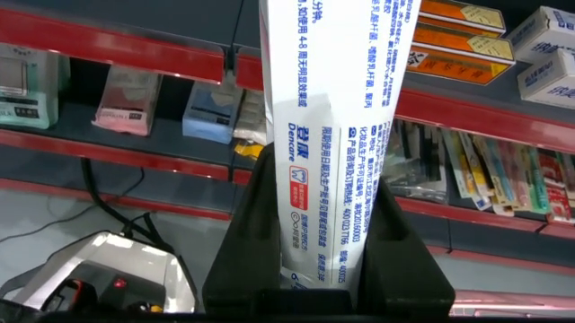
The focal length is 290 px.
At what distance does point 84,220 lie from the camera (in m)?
1.082

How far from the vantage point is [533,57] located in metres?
0.385

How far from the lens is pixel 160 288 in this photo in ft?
2.814

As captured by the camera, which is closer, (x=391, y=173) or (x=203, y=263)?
(x=391, y=173)

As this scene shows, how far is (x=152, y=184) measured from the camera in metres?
1.059

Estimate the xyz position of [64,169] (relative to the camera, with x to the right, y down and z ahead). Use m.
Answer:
(-0.744, 0.025, 1.008)

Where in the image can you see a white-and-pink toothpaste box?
(337, 99)

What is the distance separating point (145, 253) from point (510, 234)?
4.482 ft

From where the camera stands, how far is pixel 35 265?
3.394 feet

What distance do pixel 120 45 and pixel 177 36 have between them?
6.5cm

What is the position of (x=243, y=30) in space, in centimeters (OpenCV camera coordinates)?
(-4.6, -15.3, 34.3)

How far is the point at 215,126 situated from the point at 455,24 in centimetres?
52.2

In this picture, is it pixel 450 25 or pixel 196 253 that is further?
pixel 196 253

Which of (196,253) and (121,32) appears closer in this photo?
(121,32)

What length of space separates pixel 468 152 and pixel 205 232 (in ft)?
3.002

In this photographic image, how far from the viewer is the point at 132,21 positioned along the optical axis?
325mm

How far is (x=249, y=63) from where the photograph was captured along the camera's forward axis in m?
0.335

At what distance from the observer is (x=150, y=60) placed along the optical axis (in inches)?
13.40
